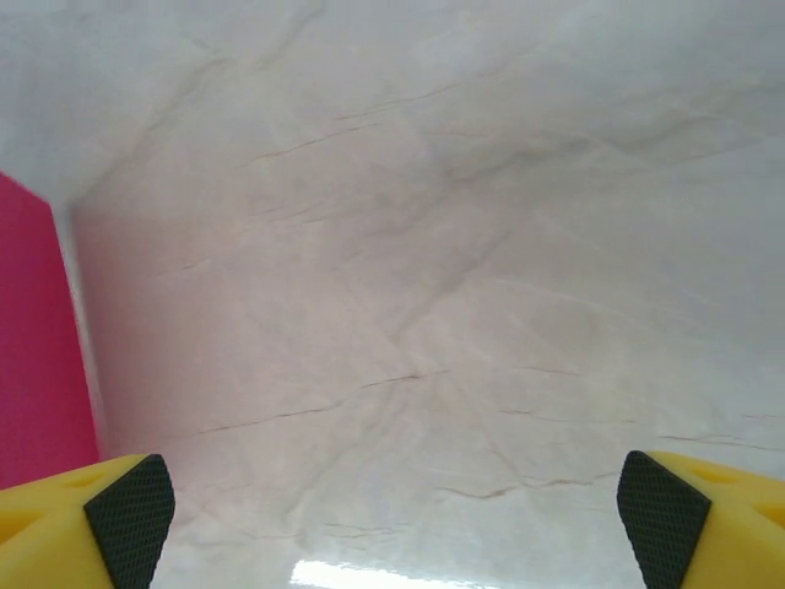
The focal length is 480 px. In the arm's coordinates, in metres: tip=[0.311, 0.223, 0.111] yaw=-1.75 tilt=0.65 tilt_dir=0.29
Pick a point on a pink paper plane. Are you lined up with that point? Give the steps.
Pink paper plane: pixel (37, 345)
Where the gripper would land if it went straight down: (477, 412)
Gap right in the image ~ -0.189 m
Gap up in the image ~ 0.028 m
Image right, in the arm's axes = (cos(yaw), sin(yaw)) = (cos(-1.75), sin(-1.75)) = (-0.178, -0.984)
Image up, in the arm's axes = (-sin(yaw), cos(yaw)) = (0.984, -0.178)
Move = gap right * image right + gap up * image up = -0.189 * (-0.178, -0.984) + 0.028 * (0.984, -0.178) = (0.061, 0.181) m
Target = tip + move = (0.311, 0.223) + (0.061, 0.181) = (0.372, 0.404) m
Length of the move = sqrt(0.061**2 + 0.181**2) = 0.191 m
Lined up (within 0.02 m)? 0.191 >= 0.02, so no
